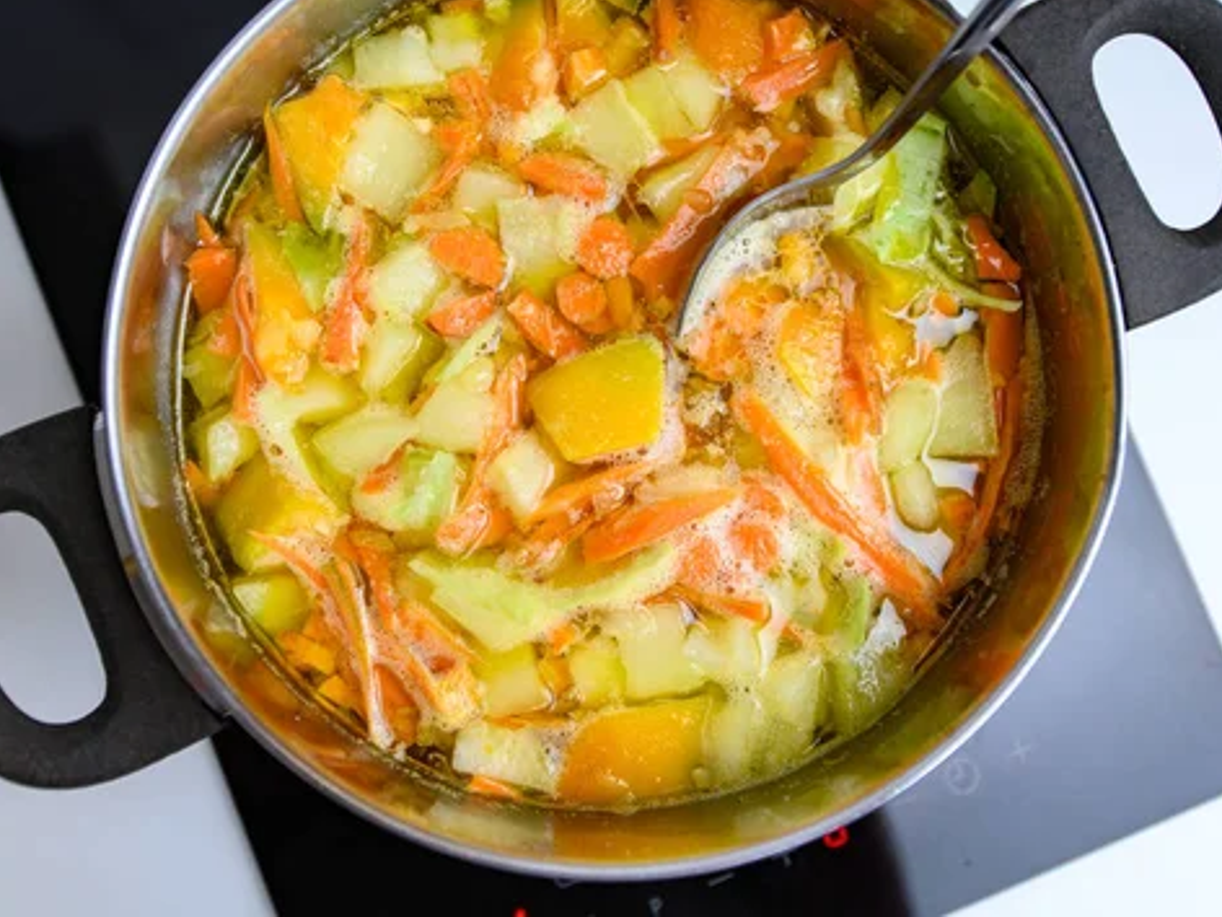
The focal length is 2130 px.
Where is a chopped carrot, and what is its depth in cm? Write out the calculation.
Pixel: (834, 506)
Edge pixels: (736, 395), (933, 615)
Apparent size = √((933 − 736)² + (615 − 395)²) = 295 px
True size ≈ 6.9 cm
Depth = focal length × true size ÷ apparent size = 2130 × 6.9 ÷ 295 = 49.8 cm
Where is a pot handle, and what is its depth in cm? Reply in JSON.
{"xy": [102, 591], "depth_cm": 46.0}
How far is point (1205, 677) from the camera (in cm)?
52.9
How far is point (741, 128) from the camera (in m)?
0.509
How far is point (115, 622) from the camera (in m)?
0.459
